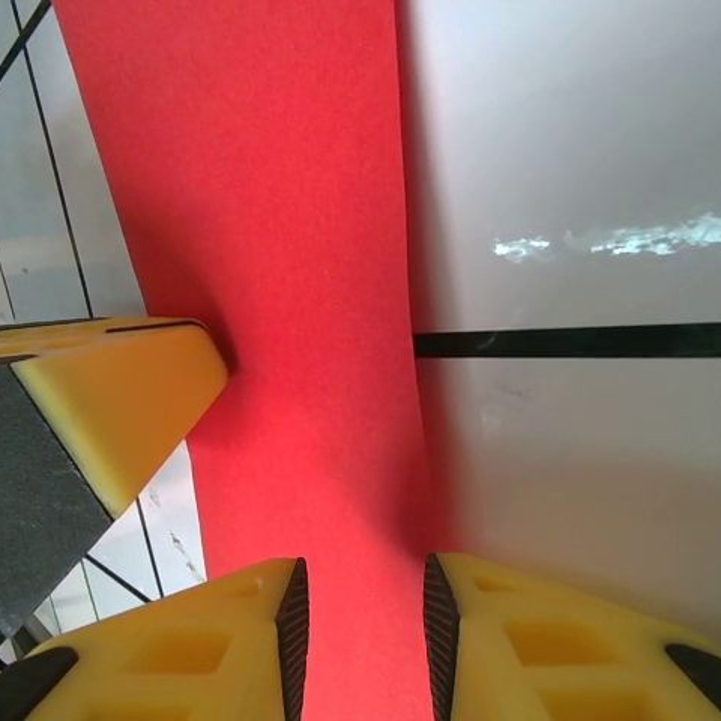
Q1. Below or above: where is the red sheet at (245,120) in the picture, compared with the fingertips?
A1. In the picture, the red sheet at (245,120) is above the fingertips.

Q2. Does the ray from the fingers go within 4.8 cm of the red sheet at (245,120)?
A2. no

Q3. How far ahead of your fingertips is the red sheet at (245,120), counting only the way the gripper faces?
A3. 2.0 in in the pointing direction.

